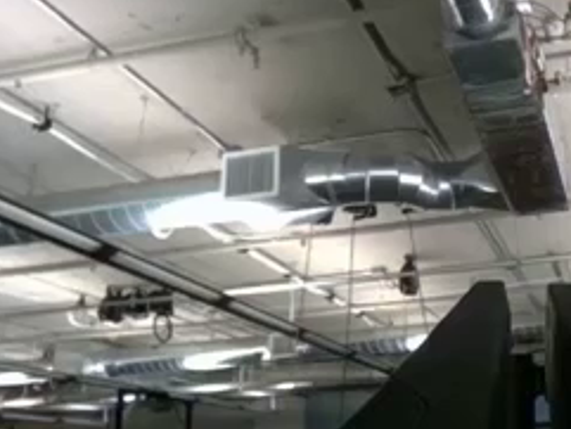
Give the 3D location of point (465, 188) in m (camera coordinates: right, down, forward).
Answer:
(0.776, -0.110, 3.239)

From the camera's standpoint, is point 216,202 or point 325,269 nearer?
point 216,202

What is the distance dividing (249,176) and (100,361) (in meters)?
2.419

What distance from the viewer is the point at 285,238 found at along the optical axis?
14.257 ft

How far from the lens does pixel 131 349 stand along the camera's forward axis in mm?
5374

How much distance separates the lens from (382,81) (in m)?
2.991

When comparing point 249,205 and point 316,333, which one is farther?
point 316,333

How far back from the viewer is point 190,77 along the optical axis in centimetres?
306.1

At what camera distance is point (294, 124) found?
10.806 feet

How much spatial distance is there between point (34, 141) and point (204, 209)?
2.471ft

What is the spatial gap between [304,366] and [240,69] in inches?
101.96

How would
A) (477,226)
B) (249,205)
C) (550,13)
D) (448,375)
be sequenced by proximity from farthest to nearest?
(477,226) > (249,205) > (550,13) > (448,375)

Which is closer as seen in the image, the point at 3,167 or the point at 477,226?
the point at 3,167

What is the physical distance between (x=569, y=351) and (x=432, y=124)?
3233 millimetres

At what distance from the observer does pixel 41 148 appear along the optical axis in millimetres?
3597

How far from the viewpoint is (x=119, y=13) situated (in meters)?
2.763

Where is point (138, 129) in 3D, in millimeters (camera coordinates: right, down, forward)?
(-589, -361, 3412)

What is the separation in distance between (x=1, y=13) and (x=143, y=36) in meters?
0.450

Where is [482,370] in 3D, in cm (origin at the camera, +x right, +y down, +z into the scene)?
(2.0, 1.6, 7.5)

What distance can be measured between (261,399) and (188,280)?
3.461 feet

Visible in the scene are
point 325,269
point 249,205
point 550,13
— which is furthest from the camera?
point 325,269

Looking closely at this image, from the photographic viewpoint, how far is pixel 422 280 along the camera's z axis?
15.549 ft

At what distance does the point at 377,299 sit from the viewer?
4.922 m
